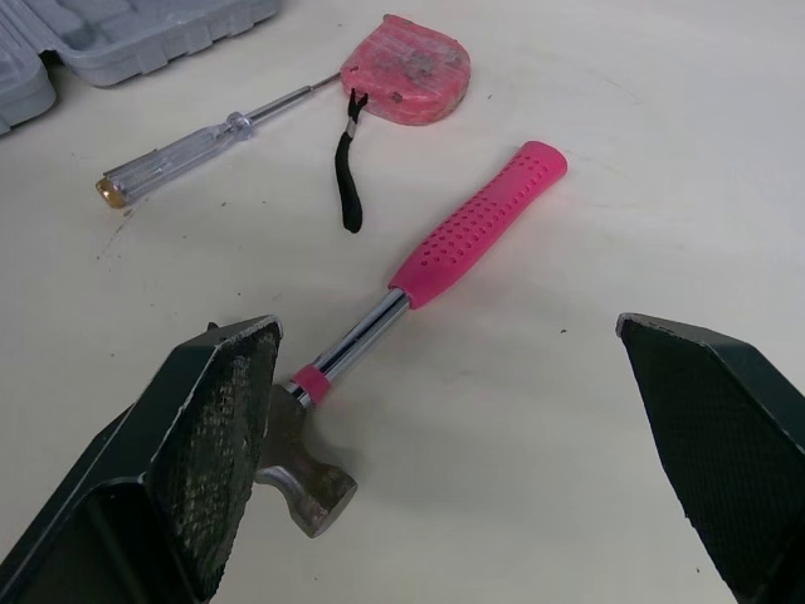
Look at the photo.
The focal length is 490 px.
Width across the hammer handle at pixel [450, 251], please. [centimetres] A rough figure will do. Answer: 2 cm
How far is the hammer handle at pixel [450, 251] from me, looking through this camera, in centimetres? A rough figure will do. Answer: 19 cm
